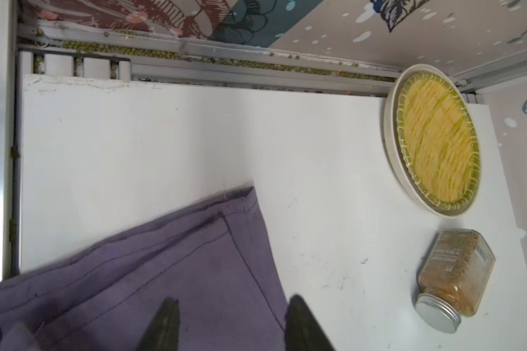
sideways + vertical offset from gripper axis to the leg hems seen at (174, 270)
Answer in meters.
It's 0.047 m to the left and 0.123 m down.
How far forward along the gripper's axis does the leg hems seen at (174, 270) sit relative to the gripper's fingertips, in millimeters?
About 119 mm along the axis.
